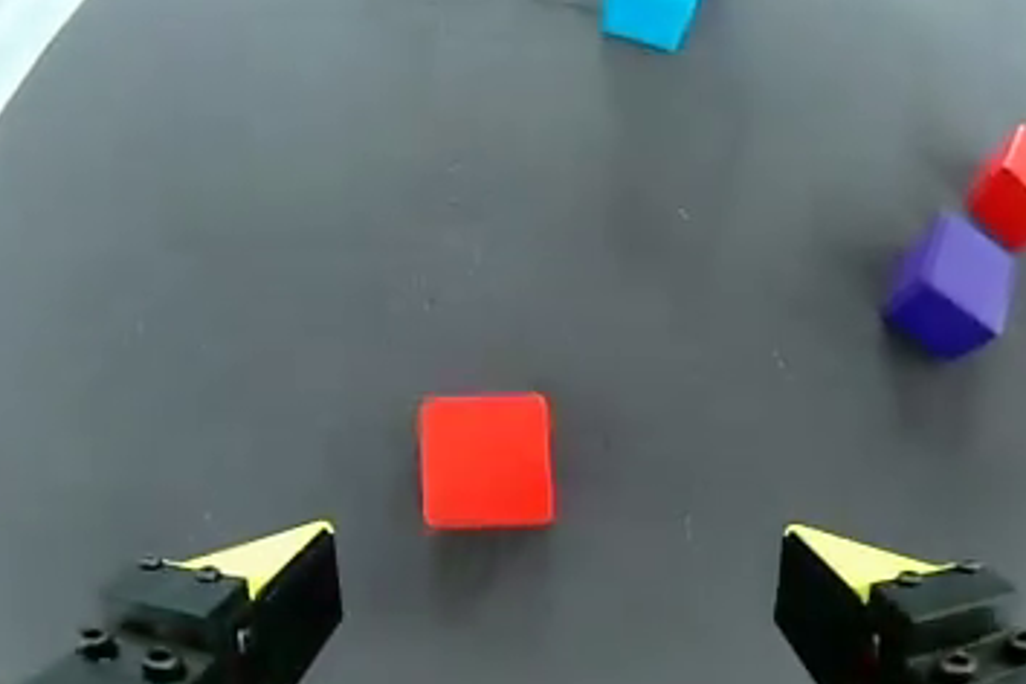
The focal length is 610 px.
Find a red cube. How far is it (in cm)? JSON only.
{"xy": [485, 444], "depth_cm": 14.0}
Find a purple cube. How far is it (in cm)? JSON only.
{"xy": [949, 305], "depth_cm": 15.2}
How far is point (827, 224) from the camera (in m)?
0.19
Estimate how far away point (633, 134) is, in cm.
20.2
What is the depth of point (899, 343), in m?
0.18
